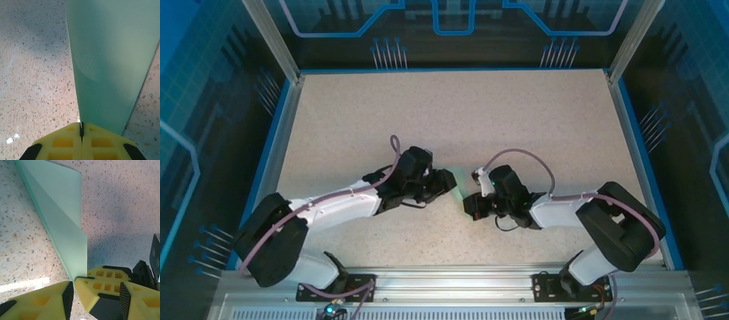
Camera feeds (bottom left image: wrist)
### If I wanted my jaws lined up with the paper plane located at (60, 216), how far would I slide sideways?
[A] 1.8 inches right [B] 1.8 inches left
[B] 1.8 inches left

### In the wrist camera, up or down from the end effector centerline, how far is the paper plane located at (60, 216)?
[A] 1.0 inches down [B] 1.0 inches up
[B] 1.0 inches up

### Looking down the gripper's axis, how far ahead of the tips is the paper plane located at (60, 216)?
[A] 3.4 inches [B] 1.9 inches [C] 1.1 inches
[A] 3.4 inches

